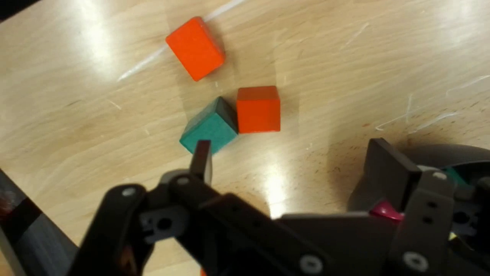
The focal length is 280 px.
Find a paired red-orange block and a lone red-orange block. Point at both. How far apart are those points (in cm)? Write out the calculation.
Paired red-orange block: pixel (260, 115), depth ≈ 20.9 cm
Lone red-orange block: pixel (196, 50), depth ≈ 19.9 cm
Offset across the image ≈ 6.4 cm
Depth offset = 20.9 − 19.9 = 1.0 cm
Straight-line distance = √(offset across the image² + depth offset²) = √(6.4² + 1.0²) = 6.5 cm
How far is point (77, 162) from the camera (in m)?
0.281
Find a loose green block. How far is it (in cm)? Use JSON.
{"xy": [210, 132], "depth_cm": 20.7}
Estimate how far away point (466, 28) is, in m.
0.215
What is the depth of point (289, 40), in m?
0.223
